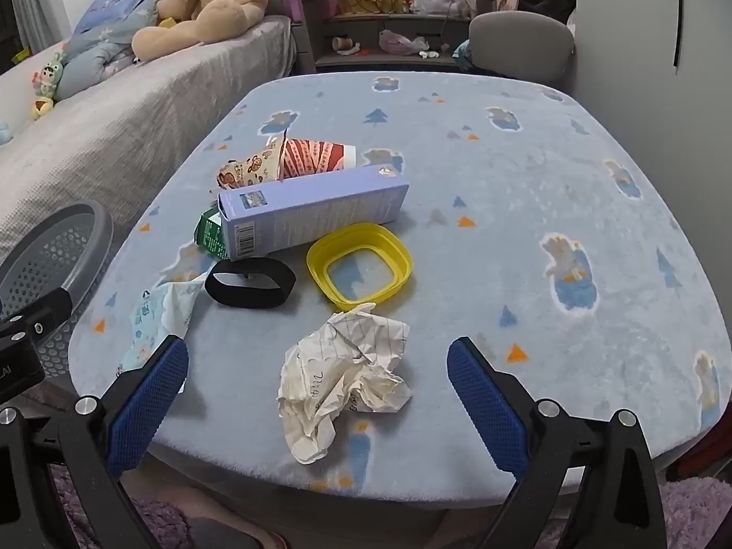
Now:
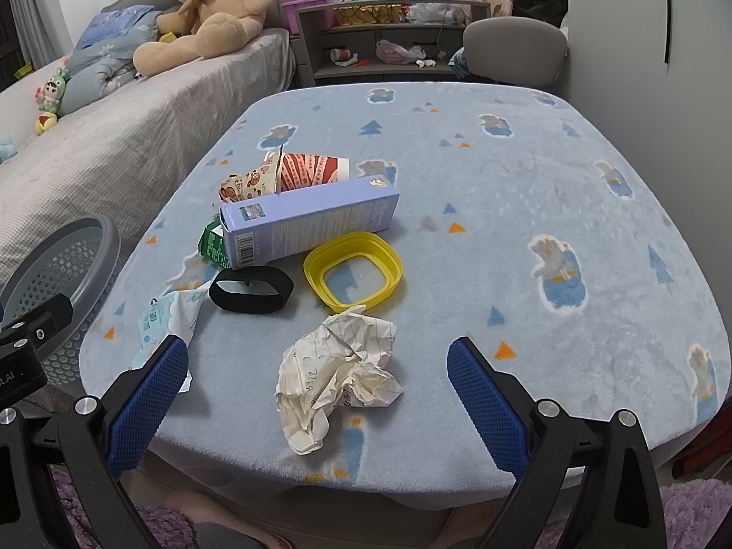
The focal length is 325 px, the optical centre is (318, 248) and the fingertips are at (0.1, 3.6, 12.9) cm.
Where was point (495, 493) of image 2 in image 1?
[502, 500]
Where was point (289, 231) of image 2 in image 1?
[293, 221]
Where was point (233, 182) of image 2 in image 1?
[233, 167]
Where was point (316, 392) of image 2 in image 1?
[321, 397]
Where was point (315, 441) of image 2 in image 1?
[320, 449]
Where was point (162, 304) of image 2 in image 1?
[155, 296]
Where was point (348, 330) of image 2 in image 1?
[357, 330]
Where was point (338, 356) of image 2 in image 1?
[345, 358]
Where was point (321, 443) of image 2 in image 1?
[326, 452]
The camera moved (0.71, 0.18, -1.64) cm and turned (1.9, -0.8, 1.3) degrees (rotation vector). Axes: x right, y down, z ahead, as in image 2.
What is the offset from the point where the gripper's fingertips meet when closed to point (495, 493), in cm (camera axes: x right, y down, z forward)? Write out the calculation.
In image 1: (502, 500)
Lens distortion: too large to triangulate
Estimated depth ~ 13.3 cm
Right of the camera ~ 10.9 cm
Down from the camera ~ 15.0 cm
Offset = (right, down, depth) - fingertips = (10.9, 15.0, 13.3) - (0.1, 3.6, 12.9) = (10.8, 11.4, 0.4) cm
Is that point where the fingertips would close? no
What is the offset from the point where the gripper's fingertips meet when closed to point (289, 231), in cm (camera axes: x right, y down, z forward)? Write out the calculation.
In image 1: (293, 221)
Lens distortion: small
Corrected for the turn = (293, 221) rotated by (-1.9, 0.8, -1.3) degrees = (297, 232)
Disparity in x = 297 - 289 = 8 px, too small to triangulate
Estimated depth ~ 24.8 cm
Right of the camera = (x - centre x) * depth / focal length = (289 - 318) * 24.8 / 325 = -2.2 cm
Down from the camera = (y - centre y) * depth / focal length = (231 - 248) * 24.8 / 325 = -1.3 cm
Offset = (right, down, depth) - fingertips = (-2.2, -1.3, 24.8) - (0.1, 3.6, 12.9) = (-2.3, -4.9, 11.9) cm
Is that point where the fingertips would close? no
